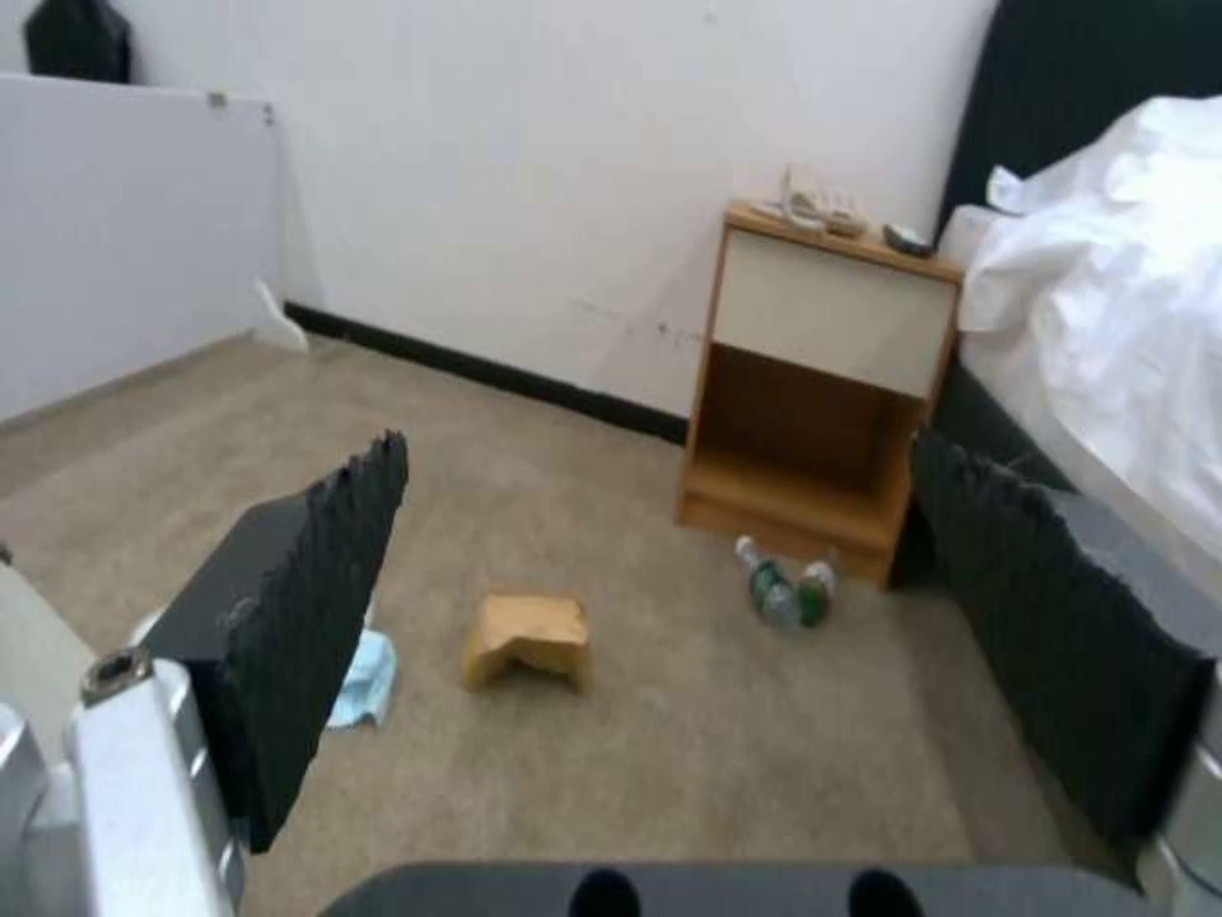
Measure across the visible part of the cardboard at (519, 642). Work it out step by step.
Actual span ≈ 14.9 cm
Opposite edges: (468, 642), (590, 643)
Span in pixels = √((590 - 468)² + (643 - 642)²) = 122 px
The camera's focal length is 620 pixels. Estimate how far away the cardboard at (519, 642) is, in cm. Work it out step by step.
Distance = focal length × actual span / span in pixels = 620 × 14.9 / 122 = 75.7 cm
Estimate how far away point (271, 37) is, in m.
1.425
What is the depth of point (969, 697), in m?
0.919
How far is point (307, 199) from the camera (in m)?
1.498
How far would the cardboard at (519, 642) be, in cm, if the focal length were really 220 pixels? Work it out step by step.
Distance = focal length × actual span / span in pixels = 220 × 14.9 / 122 = 26.9 cm
